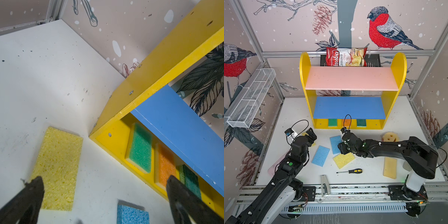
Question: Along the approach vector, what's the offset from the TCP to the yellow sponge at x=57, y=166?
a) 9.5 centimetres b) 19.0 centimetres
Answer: a) 9.5 centimetres

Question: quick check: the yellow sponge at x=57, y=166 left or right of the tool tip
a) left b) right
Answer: a) left

